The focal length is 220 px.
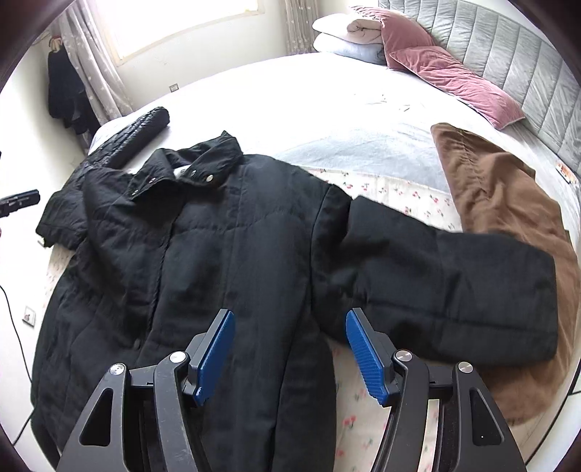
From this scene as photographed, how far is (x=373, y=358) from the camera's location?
0.243 ft

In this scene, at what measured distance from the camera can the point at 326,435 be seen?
16.2 cm

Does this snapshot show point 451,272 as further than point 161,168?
No

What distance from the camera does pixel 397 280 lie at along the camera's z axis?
0.224m

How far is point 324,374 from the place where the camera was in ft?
0.652

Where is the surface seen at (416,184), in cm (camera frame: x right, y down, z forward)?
(22.4, -12.4, 34.1)

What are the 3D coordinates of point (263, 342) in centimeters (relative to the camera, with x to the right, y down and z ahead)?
(-2.8, 8.7, 20.5)

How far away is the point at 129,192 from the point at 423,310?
468 millimetres

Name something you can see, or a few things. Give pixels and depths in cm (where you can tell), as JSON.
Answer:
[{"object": "grey headboard", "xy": [527, 61]}, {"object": "coat", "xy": [203, 255], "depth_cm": 25.5}, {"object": "brown garment", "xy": [508, 226]}, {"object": "bed", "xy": [309, 102], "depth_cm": 54.7}]

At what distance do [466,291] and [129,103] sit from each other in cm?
244.2

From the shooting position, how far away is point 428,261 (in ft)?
0.722

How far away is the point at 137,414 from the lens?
0.051 metres

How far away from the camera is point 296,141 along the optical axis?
17.09 inches

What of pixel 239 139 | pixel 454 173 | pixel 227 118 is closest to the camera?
pixel 454 173

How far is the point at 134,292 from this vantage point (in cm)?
24.4

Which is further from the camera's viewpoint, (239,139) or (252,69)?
(252,69)

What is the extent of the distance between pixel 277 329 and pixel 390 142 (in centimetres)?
44.2

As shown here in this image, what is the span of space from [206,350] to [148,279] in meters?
0.239
